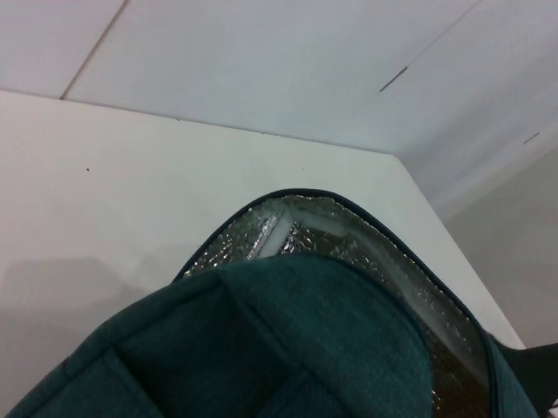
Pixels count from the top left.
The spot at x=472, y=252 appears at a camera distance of 1.74 meters.
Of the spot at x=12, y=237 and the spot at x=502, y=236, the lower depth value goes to the spot at x=12, y=237.
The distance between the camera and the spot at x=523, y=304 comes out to 1.67 meters.
